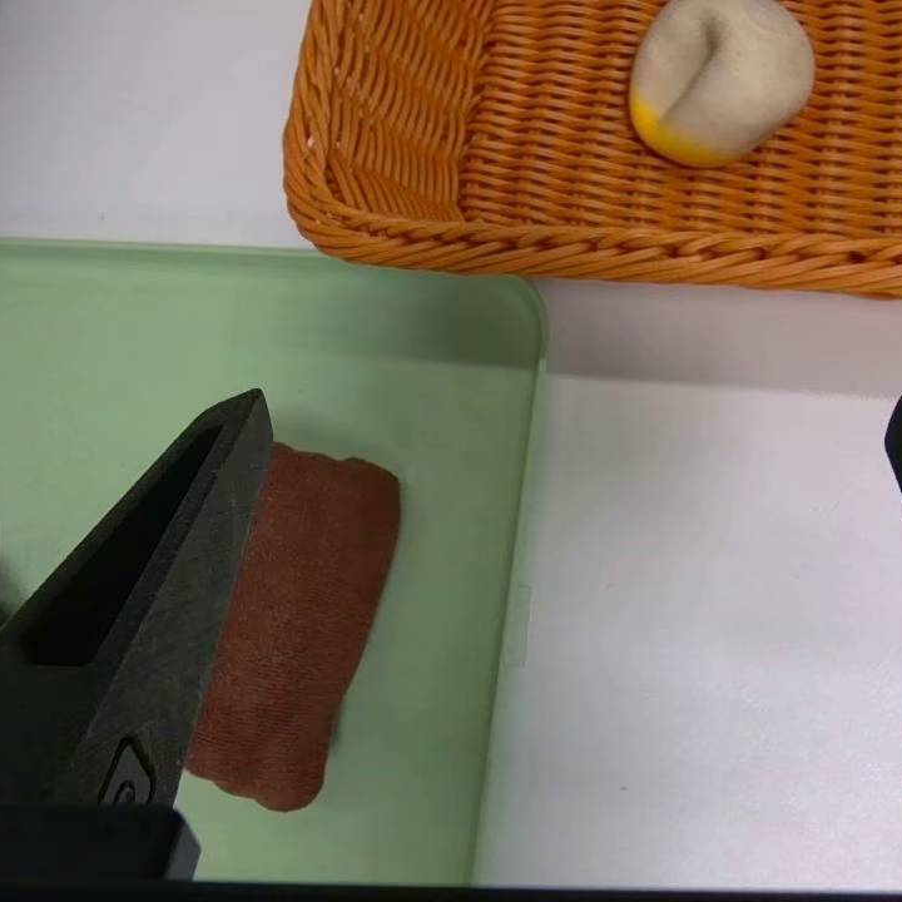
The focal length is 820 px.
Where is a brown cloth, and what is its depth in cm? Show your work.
Pixel: (323, 534)
Edges: (251, 797), (343, 461)
Apparent span = √((343 − 251)² + (797 − 461)²) = 348 px
True span ≈ 11.5 cm
Distance from the camera = focal length × true span / apparent span = 820 × 11.5 / 348 = 27.1 cm
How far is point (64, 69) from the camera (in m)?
0.411
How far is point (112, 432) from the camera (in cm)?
36.1
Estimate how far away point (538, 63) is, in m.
0.339
